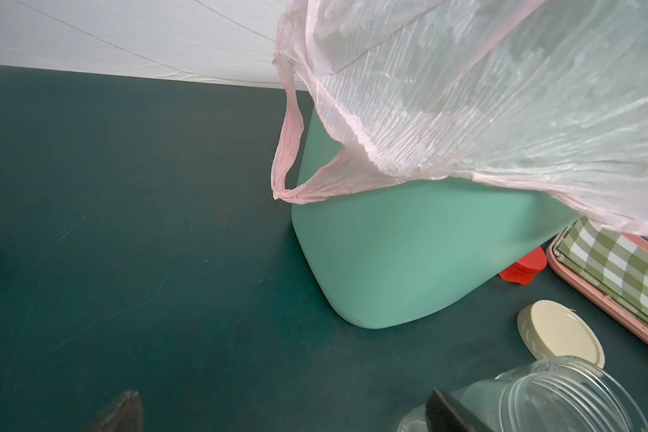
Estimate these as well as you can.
(1) If the beige lid at pixel (x=557, y=334) is the target, is a leftward correction in the camera view the wrong move?
Solution: Yes.
(2) Pulling the red lid at pixel (x=522, y=270) toward the side edge of the photo it's farthest from: right or left?
Solution: Left.
(3) From the camera's view, which side of the gripper is the red lid at pixel (x=522, y=270) on, left or right?
Solution: Right.
